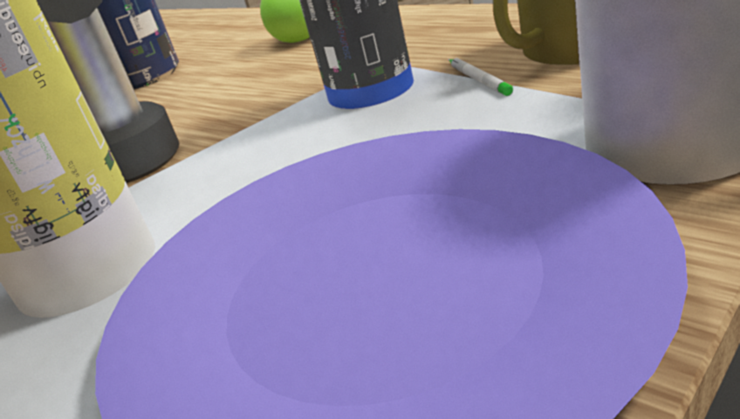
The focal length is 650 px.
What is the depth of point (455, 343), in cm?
23.6
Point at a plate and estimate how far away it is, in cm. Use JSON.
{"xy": [406, 290], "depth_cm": 26.9}
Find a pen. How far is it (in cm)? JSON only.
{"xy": [482, 77], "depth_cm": 43.8}
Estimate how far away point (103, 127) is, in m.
0.437
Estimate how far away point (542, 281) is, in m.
0.254
